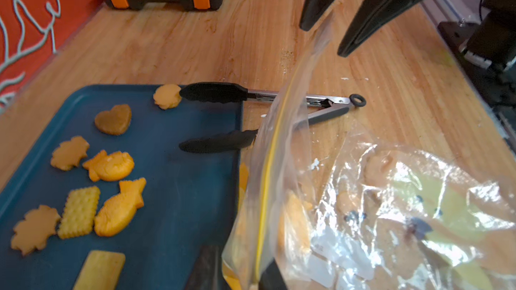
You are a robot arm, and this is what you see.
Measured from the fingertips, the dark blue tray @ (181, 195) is 18.6 cm away.
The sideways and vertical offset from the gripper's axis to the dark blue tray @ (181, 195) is 6.4 cm to the left and 10.3 cm down.
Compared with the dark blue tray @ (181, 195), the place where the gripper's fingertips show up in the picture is lower.
